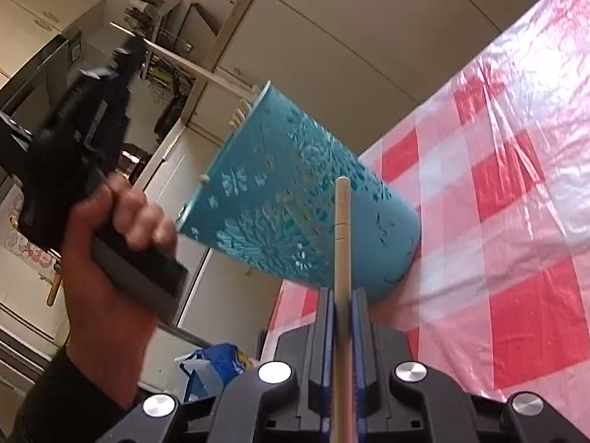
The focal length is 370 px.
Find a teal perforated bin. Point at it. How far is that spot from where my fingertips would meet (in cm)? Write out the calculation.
Where the fingertips would meet: pixel (346, 312), depth ~ 12.9 cm
Teal perforated bin: pixel (265, 206), depth ~ 23.0 cm
Ahead = object depth - fingertip depth = 23.0 - 12.9 = 10.1 cm
Right of the fingertips ~ -5.0 cm
Down from the fingertips ~ -3.8 cm
Straight-line distance = sqrt(ahead**2 + right**2 + down**2) = sqrt(10.1**2 + (-5.0)**2 + (-3.8)**2) = 11.9 cm
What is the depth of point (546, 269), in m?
0.17
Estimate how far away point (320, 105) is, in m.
1.28
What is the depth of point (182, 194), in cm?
139.6
